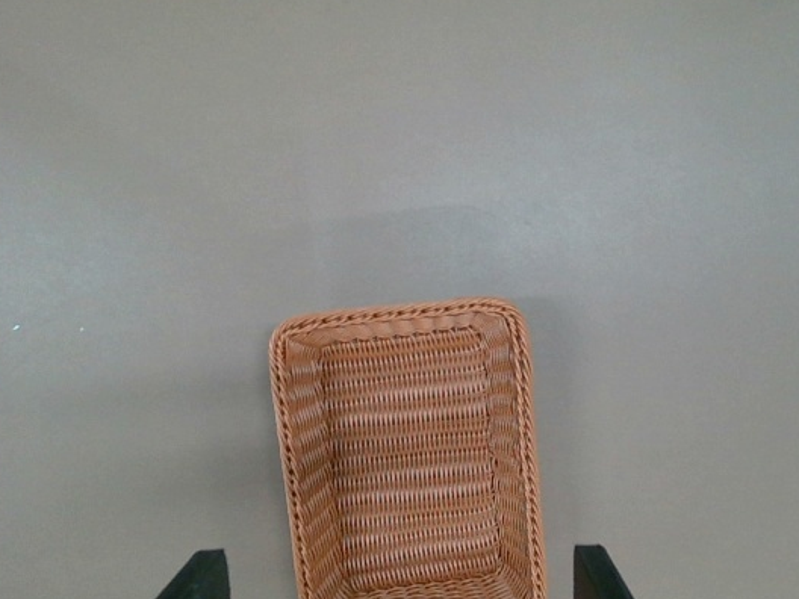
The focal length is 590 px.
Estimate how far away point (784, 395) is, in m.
0.615
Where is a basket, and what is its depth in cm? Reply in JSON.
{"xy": [401, 403], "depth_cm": 61.4}
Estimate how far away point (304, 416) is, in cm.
58.6
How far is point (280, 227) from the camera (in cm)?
59.7
